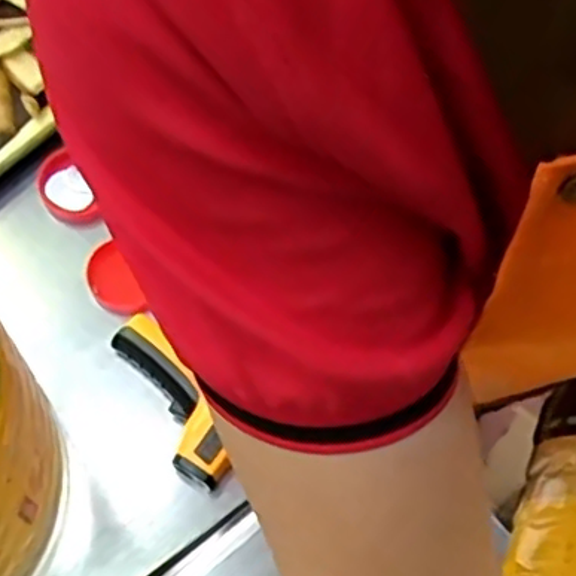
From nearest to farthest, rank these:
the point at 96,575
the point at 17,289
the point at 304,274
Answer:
1. the point at 304,274
2. the point at 96,575
3. the point at 17,289

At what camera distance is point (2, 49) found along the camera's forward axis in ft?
2.591

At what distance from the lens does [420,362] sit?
0.826 feet

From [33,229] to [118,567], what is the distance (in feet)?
1.036

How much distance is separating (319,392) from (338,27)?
10.0cm

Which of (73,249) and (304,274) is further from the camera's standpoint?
(73,249)

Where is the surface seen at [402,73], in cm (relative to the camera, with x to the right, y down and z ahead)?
(2.5, -4.7, 20.0)

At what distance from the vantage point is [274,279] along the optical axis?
22.5 centimetres

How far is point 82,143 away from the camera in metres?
0.214

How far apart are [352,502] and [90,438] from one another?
1.454ft

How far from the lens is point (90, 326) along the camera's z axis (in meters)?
0.723

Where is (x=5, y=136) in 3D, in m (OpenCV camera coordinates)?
(-0.261, -0.139, 0.783)

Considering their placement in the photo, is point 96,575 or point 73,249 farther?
point 73,249

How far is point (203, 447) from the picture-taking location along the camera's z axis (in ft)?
2.150

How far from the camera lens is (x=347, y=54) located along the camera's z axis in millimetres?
195

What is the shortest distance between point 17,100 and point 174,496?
38.7 cm

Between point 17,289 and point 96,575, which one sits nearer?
point 96,575

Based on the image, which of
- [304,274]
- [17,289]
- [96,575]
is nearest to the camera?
[304,274]

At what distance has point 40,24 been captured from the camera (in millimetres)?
220

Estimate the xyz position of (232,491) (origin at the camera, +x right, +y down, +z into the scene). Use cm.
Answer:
(-4.6, 16.9, 69.0)

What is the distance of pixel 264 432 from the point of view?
10.27 inches

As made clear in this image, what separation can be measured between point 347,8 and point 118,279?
0.563 meters

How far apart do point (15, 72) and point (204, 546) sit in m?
0.459
